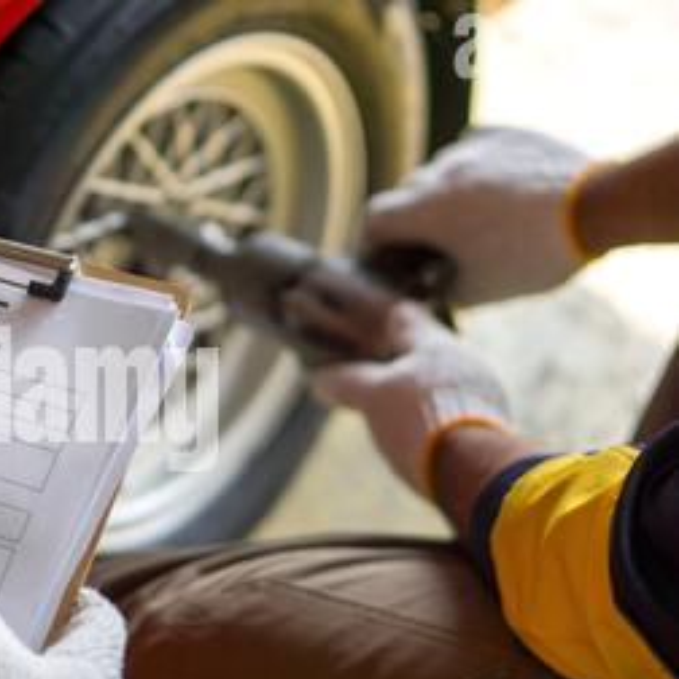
What's the depth to the clipboard?
Answer:
Maybe 1.20 m.
Quick one: depth of the white knit glove at (491, 214)?
Answer:
About 1.57 m from the camera.
How far away does the pneumatic impact wrench sit from the point where this was shot?
Answer:
That's 1.61 m.
How far is the surface at (351, 74) from me, looking through this camera?
Answer:
That's 1.68 m.
Farther one, the surface at (25, 348) or the surface at (176, 459)?
Answer:
The surface at (176, 459) is more distant.
does the surface at (359, 28) exceed 4 m in distance from the camera
Answer:
no
